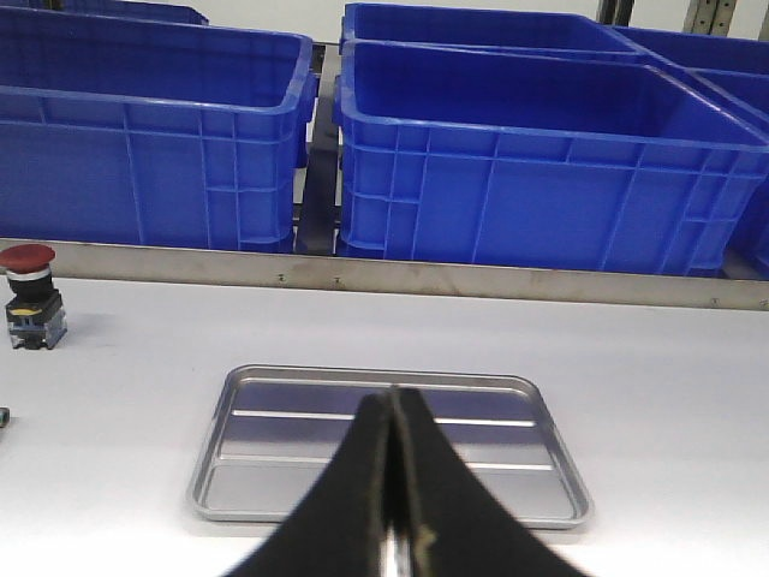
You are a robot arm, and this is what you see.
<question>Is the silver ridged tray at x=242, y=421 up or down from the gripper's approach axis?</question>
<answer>down</answer>
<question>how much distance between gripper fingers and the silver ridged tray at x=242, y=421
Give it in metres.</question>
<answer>0.316 metres</answer>
